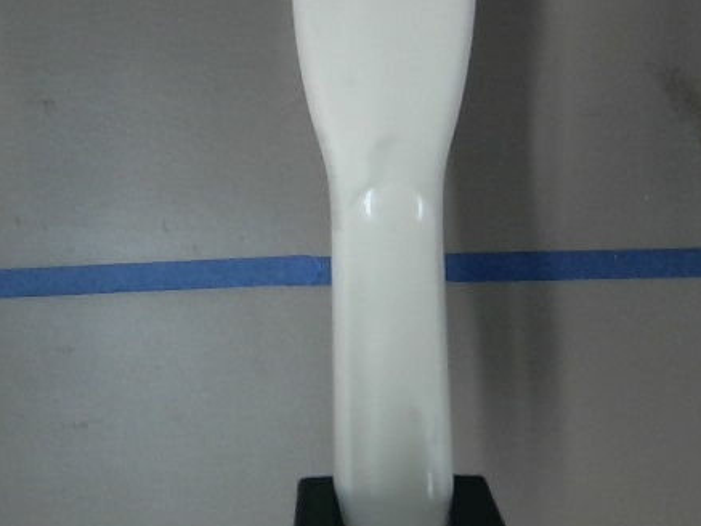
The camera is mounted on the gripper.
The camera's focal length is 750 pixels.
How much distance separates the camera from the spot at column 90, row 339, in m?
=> Around 0.249 metres.
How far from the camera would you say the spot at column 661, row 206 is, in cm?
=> Around 24.1 centimetres.
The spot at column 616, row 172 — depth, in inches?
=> Around 9.4 inches.
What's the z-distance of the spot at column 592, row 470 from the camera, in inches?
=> Around 10.0 inches.
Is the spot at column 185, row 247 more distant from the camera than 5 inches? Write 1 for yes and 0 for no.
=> 1
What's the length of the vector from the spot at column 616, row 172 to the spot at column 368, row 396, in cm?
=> Around 13.5 centimetres.
